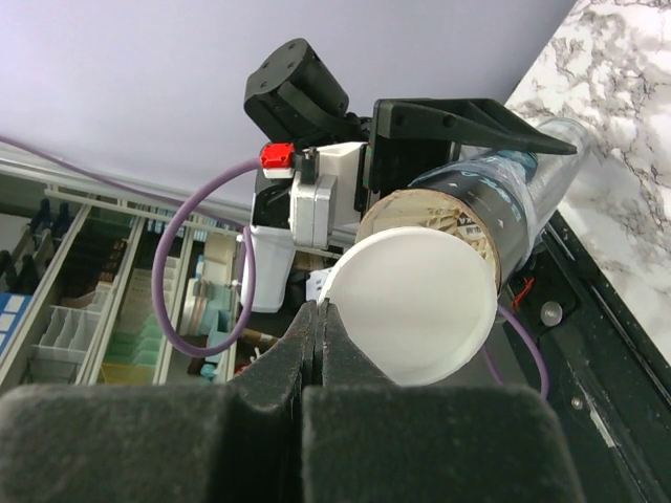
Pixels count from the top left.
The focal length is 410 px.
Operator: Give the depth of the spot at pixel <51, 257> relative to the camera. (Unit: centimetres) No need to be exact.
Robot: It's 232 centimetres away.
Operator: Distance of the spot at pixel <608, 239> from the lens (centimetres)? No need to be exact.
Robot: It's about 44 centimetres away.
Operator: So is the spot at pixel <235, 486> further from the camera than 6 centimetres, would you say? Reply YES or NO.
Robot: NO
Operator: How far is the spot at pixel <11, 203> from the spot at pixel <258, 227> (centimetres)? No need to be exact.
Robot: Straight line: 282 centimetres.
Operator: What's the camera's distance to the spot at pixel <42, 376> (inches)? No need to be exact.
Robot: About 77 inches from the camera.
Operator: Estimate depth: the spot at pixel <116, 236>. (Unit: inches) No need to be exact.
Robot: 101 inches or so.
